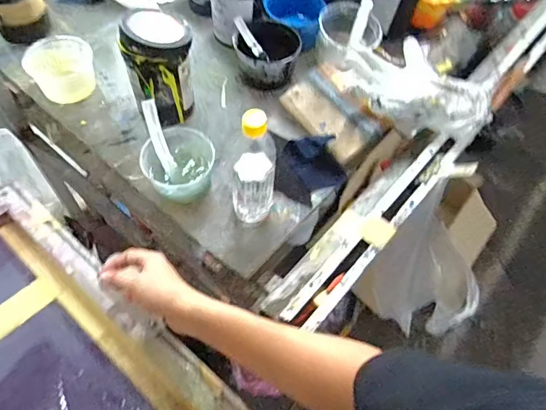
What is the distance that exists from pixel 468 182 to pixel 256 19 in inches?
46.22

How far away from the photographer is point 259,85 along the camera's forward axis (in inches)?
34.47

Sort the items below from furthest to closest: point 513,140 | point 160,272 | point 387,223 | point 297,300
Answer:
point 513,140, point 387,223, point 297,300, point 160,272

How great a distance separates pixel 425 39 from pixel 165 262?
2.661 feet

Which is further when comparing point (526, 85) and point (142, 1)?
point (526, 85)

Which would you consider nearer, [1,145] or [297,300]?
[297,300]

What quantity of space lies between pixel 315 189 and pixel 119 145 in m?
0.361

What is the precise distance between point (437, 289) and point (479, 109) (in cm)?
39.8

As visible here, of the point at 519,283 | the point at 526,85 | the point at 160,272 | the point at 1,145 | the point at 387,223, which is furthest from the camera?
the point at 526,85

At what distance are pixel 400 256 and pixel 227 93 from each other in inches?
20.98

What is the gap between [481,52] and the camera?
1.004m

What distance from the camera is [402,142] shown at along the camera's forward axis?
0.781m

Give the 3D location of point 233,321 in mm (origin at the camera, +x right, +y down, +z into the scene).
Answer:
(-43, 126, 477)

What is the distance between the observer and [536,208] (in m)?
1.714

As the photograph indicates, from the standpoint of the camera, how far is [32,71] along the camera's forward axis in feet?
2.625

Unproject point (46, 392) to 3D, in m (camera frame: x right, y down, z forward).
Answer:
(-0.282, 0.234, 0.550)

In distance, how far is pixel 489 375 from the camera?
341mm

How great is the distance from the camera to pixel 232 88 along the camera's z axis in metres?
0.890

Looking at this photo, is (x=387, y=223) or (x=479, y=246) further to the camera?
(x=479, y=246)

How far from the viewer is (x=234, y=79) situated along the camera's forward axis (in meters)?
0.903

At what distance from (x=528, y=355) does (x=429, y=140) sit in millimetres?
1104

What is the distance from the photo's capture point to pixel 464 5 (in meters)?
1.079

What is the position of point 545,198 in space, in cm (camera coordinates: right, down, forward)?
(107.5, -2.7, 173.8)
